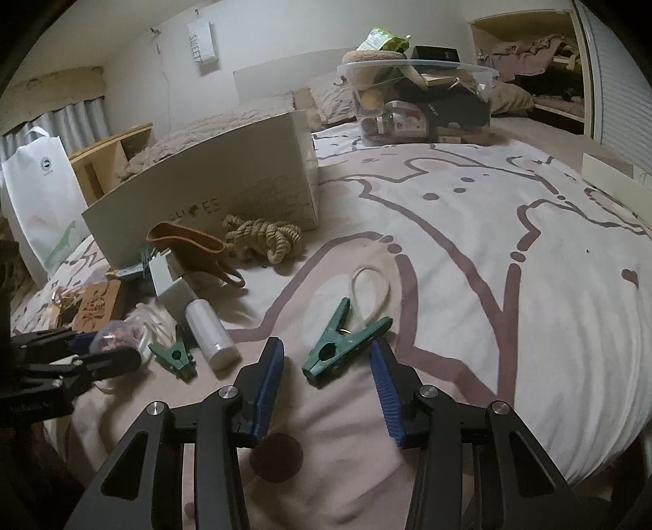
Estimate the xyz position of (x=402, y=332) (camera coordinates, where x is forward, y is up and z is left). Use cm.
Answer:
(12.7, -2.8, -3.9)

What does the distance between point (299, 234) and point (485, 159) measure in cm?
38.7

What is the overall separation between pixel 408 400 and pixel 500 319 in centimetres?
8.6

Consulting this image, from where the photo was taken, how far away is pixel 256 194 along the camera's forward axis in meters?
0.218

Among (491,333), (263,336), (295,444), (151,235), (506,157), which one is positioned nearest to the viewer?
(295,444)

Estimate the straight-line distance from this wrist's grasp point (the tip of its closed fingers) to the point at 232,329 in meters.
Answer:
0.070

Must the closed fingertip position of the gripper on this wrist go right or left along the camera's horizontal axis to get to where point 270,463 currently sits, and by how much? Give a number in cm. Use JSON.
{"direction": "left", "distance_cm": 2.6}

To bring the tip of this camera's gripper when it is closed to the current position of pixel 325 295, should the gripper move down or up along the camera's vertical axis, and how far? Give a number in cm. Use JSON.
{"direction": "up", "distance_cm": 2.7}

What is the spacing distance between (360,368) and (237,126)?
1011mm

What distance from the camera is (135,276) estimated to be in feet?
0.671

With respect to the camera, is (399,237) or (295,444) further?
(399,237)

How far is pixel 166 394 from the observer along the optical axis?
12.0 centimetres

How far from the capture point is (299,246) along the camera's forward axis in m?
0.204

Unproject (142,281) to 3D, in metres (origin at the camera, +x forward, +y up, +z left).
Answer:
(0.214, -0.001, 0.199)

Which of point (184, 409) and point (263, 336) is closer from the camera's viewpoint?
point (184, 409)

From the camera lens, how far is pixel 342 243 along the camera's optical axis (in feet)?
0.695

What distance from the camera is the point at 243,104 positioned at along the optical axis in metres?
0.907

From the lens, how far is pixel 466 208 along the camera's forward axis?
22.3 cm

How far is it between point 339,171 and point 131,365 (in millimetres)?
388

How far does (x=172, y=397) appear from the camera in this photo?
118 mm

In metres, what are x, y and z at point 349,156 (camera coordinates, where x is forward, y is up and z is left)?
(0.468, 0.252, -0.043)

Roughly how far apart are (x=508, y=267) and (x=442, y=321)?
74 millimetres

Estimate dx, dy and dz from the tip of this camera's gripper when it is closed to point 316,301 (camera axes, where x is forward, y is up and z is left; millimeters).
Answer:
(32, 23, 9)

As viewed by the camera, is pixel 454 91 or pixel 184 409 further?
pixel 454 91

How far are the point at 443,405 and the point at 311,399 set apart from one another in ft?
0.204

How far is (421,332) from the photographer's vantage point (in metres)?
0.124

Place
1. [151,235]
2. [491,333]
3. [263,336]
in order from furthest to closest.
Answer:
1. [151,235]
2. [263,336]
3. [491,333]
